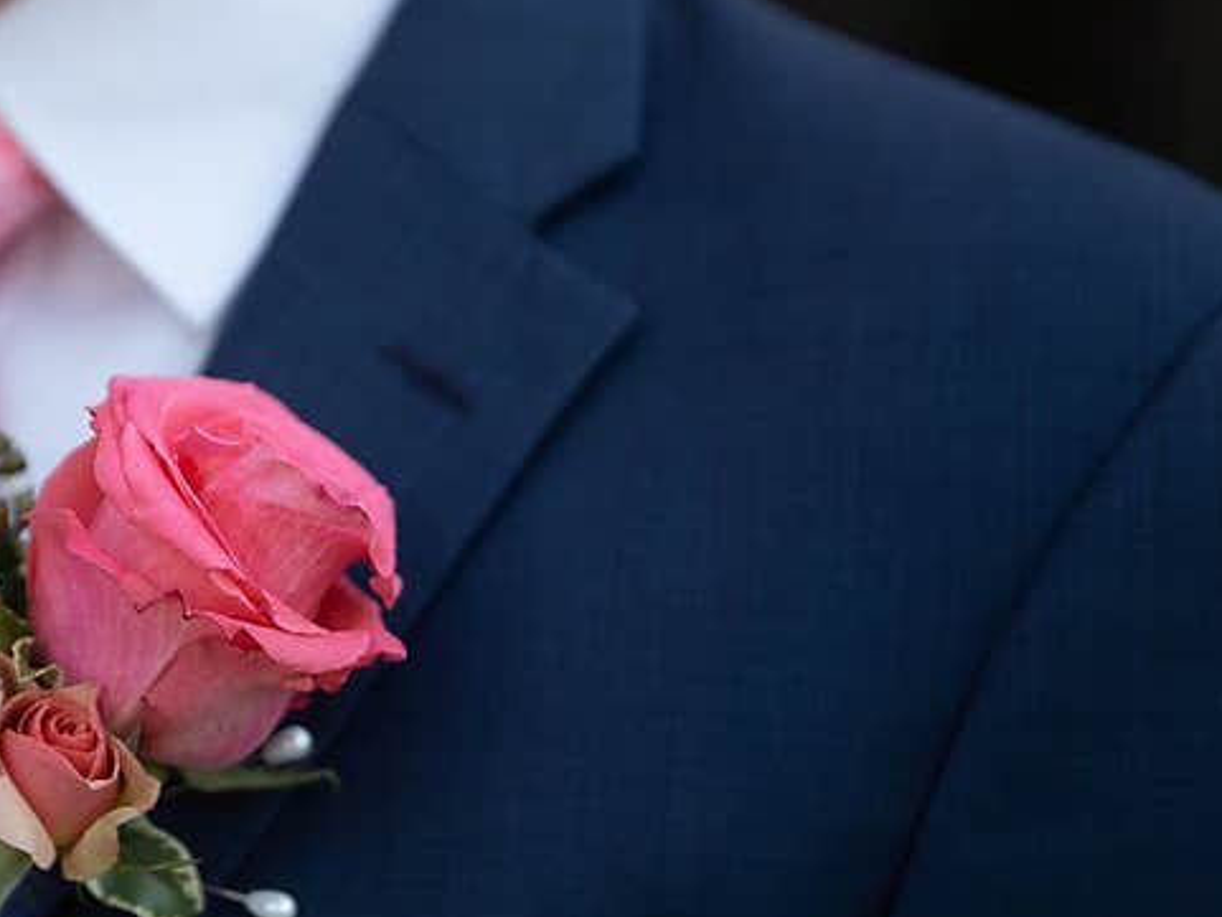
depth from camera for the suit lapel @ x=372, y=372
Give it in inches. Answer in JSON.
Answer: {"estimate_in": 25.0}
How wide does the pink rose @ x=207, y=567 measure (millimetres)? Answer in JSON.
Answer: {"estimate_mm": 56}
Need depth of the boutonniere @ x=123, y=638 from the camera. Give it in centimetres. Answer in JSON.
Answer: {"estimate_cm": 59.5}
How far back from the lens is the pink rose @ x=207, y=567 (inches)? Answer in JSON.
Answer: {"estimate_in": 22.6}
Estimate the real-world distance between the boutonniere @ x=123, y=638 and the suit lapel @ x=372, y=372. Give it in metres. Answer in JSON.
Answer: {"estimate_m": 0.070}
